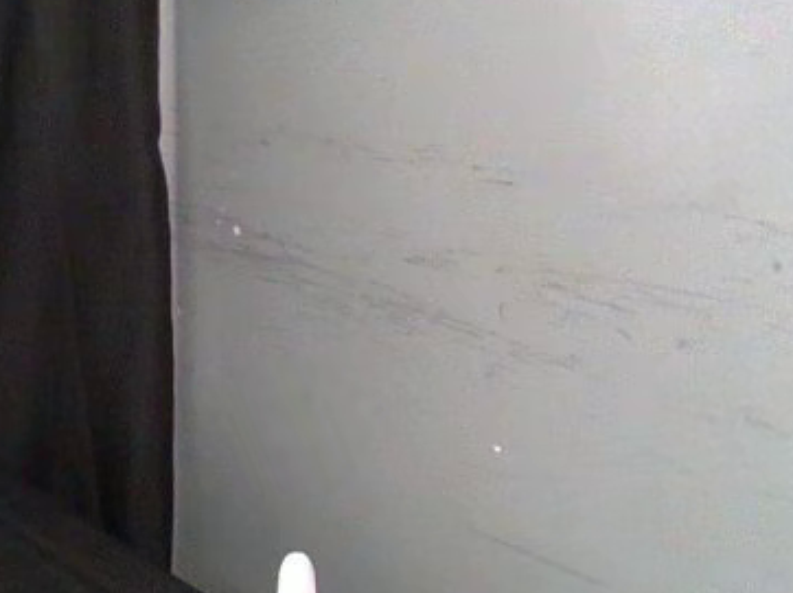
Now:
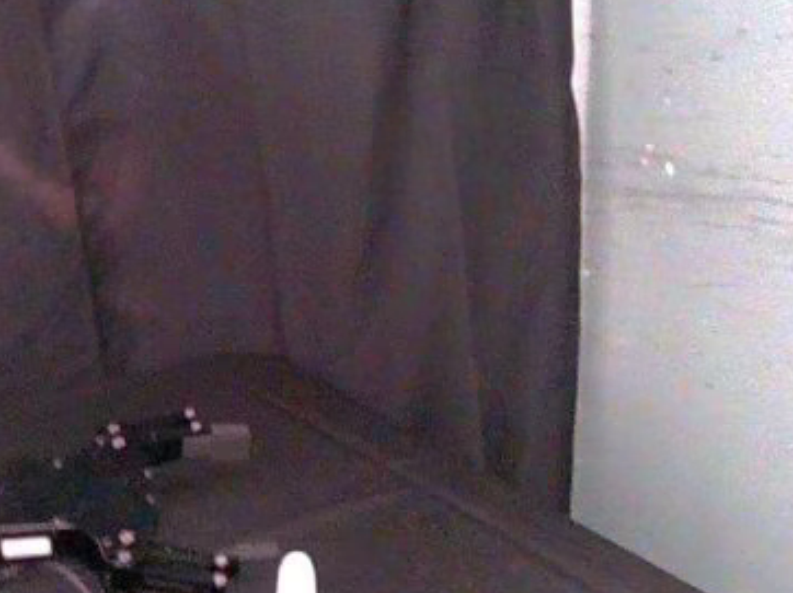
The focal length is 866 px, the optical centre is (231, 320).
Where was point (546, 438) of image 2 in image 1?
[150, 455]
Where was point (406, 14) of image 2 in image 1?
[10, 77]
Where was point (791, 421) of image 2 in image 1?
[326, 439]
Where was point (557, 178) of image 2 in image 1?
[151, 230]
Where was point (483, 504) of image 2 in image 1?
[56, 541]
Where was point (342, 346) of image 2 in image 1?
out of view
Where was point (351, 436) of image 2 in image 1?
out of view
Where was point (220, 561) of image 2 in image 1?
out of view
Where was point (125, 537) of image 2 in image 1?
out of view
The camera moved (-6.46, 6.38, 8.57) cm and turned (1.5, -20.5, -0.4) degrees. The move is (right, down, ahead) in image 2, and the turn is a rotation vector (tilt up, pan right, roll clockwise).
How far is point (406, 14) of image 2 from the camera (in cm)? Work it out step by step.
In image 1: (10, 77)
Lens distortion: small
Without the rotation = (10, 77) rotated by (-1.5, 20.5, 0.4) degrees = (327, 107)
Parallax in y = 107 - 14 = 93 px
Pixels from centre = 107 - 320 = -213 px
Depth = (focal length × move down - pixels from centre × move ahead) / parallax = (866 × 6.38 - (-213) × 8.57) / 93 = (5525.08 - (-1825.41)) / 93 = 7350.49 / 93 = 79.0 cm
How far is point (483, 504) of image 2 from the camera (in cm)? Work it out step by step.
In image 1: (56, 541)
Lens distortion: small
Without the rotation = (56, 541) rotated by (-1.5, 20.5, 0.4) degrees = (368, 564)
Parallax in x = 368 - 483 = -115 px
Pixels from centre = 368 - 231 = 137 px
Depth = (focal length × move right - pixels from centre × move ahead) / parallax = (866 × (-6.46) - 137 × 8.57) / (-115) = (-5594.36 - 1174.09) / (-115) = -6768.45 / (-115) = 58.9 cm
